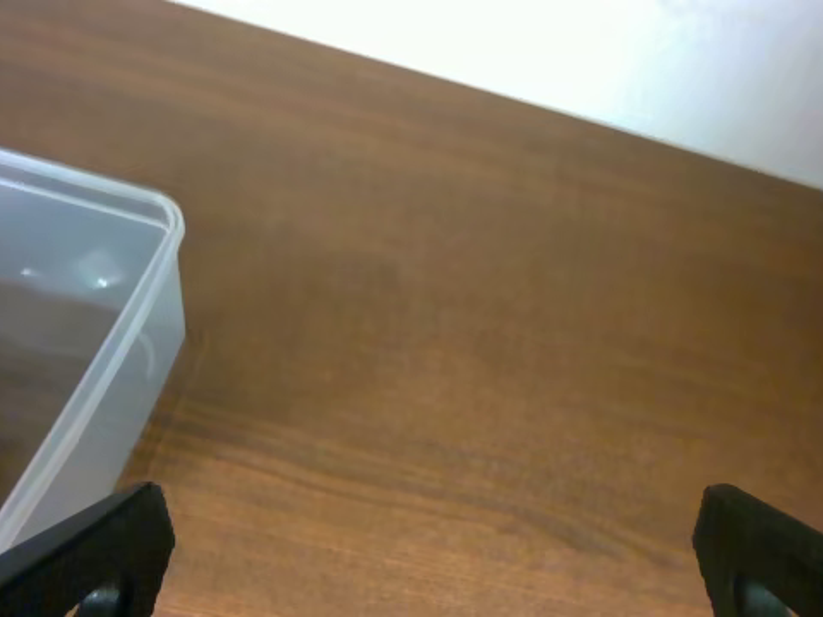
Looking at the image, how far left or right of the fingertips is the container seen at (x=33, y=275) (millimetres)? left: 228
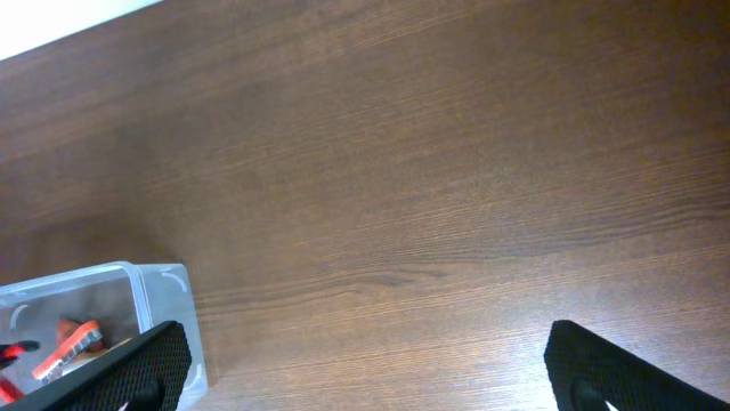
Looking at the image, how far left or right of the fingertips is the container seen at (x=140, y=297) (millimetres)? left: 218
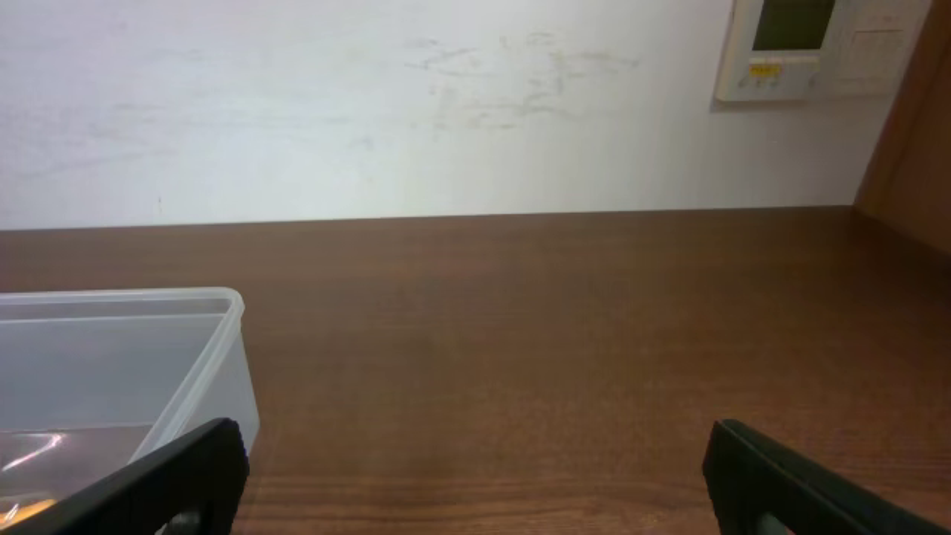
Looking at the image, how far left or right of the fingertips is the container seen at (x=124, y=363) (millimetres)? left: 215
